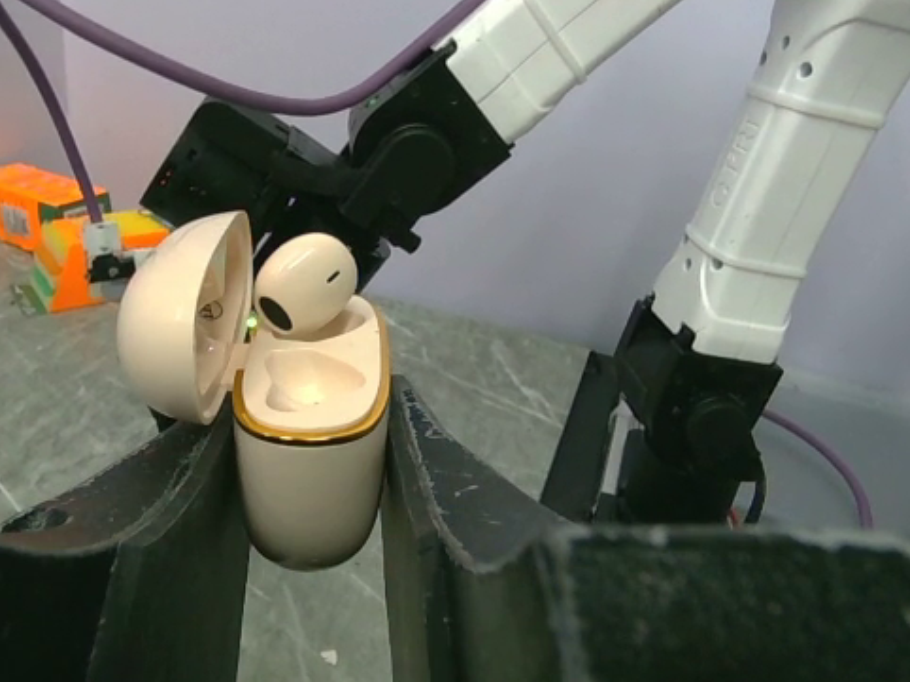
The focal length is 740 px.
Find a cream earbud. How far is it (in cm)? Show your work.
Position in the image: (306, 282)
Opposite edges: (273, 332), (335, 239)
Apparent size = sqrt((335 - 273)**2 + (332 - 239)**2) = 112 px
Physical size ~ 1.8 cm
Depth = focal length * physical size / apparent size = 740 * 1.8 / 112 = 11.9 cm
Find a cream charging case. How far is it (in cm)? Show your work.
Position in the image: (310, 395)
Opposite edges: (169, 237), (376, 506)
Apparent size = sqrt((376 - 169)**2 + (506 - 237)**2) = 339 px
Physical size ~ 5.1 cm
Depth = focal length * physical size / apparent size = 740 * 5.1 / 339 = 11.1 cm
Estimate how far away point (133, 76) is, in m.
0.875
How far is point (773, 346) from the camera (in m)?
0.392
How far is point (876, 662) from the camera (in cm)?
3.1
